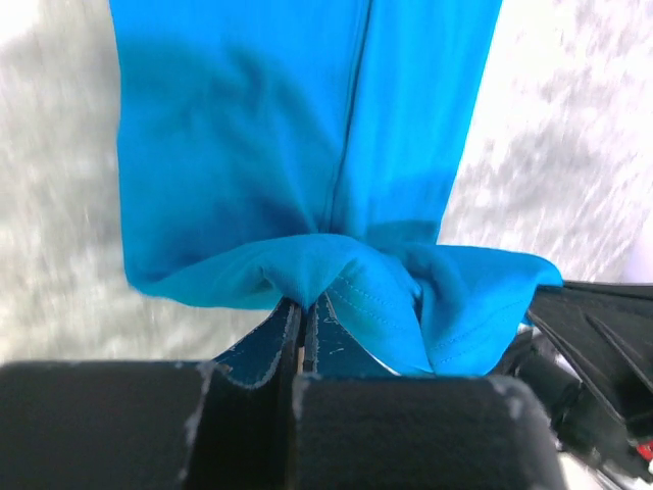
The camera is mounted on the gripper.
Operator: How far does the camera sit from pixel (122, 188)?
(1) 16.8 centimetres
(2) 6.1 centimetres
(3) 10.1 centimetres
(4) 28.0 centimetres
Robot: 1
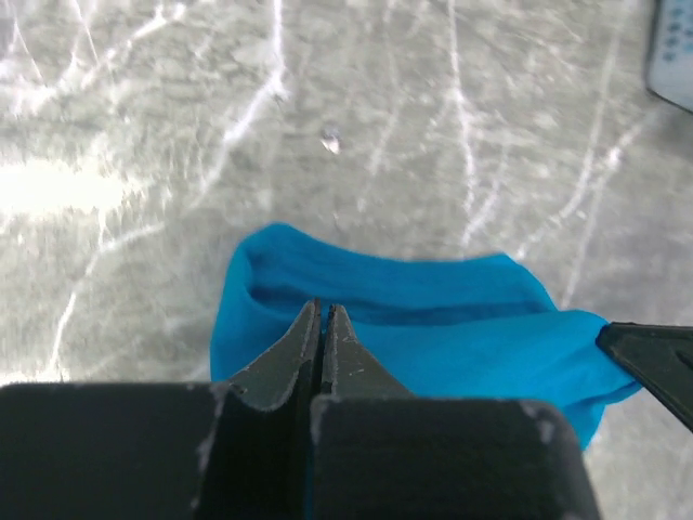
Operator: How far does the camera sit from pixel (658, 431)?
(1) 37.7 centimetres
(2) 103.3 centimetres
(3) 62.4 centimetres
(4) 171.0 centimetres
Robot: 1
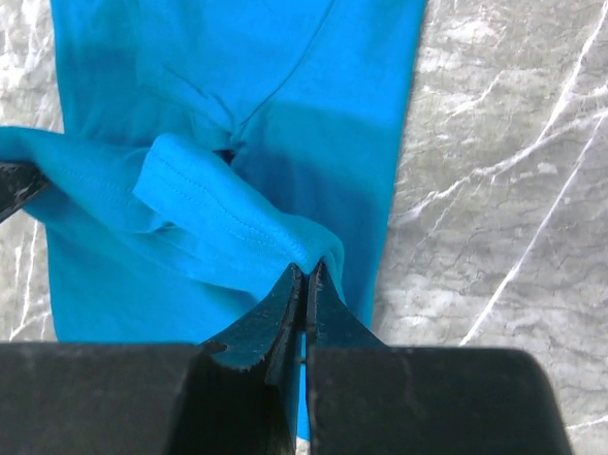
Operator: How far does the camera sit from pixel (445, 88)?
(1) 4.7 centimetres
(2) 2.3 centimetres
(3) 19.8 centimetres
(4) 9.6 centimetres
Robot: 3
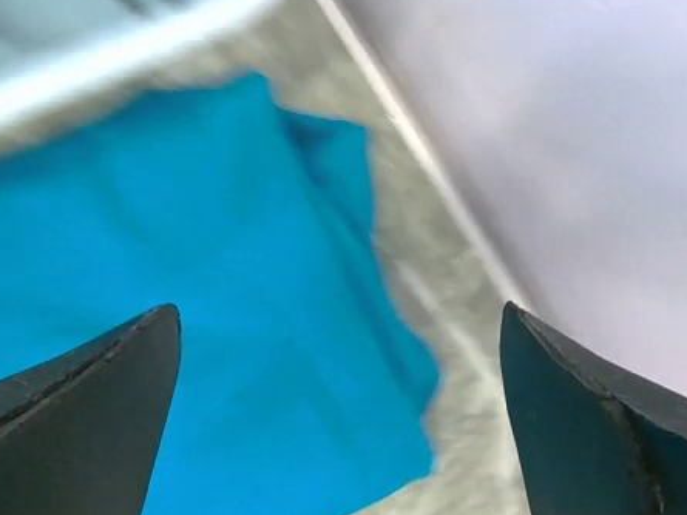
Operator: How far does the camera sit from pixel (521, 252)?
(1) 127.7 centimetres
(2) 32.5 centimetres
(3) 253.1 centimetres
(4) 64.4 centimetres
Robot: 2
